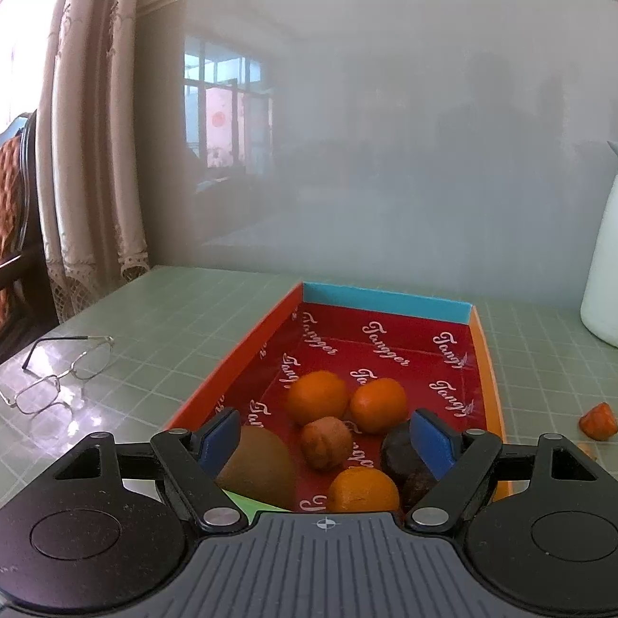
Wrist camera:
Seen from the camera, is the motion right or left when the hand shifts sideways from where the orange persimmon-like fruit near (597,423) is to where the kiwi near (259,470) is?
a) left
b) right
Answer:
a)
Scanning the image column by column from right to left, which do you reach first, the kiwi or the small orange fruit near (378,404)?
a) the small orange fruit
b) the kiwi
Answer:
a)
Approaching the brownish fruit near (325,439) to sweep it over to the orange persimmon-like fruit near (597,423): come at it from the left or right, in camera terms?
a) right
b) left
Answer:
b)
